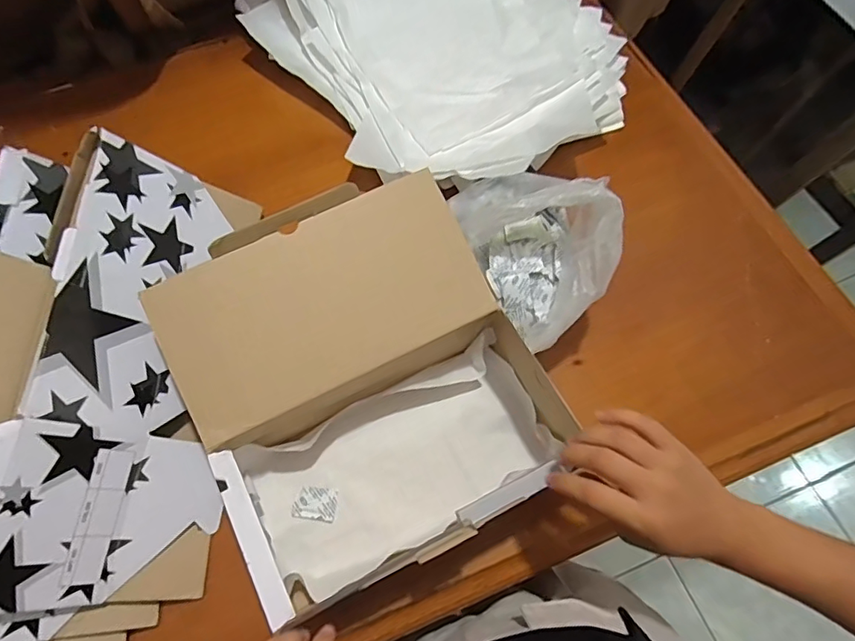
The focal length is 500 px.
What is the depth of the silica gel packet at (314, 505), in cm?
48.3
